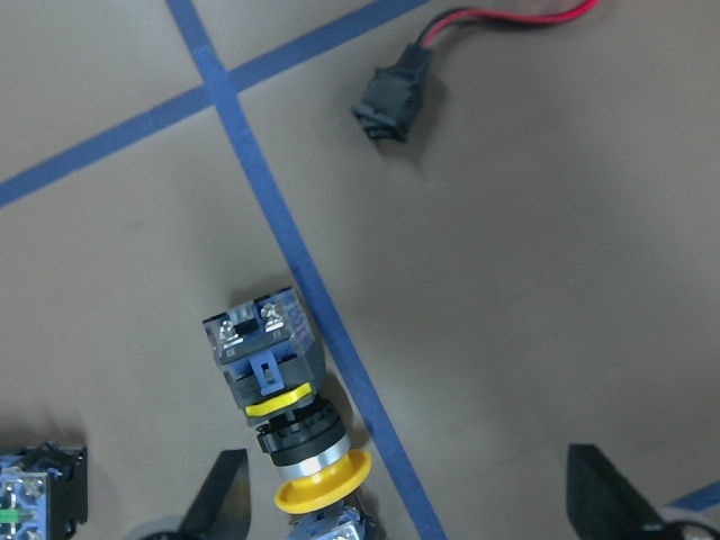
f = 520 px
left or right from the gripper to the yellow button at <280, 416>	left
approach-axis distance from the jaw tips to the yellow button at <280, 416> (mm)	33
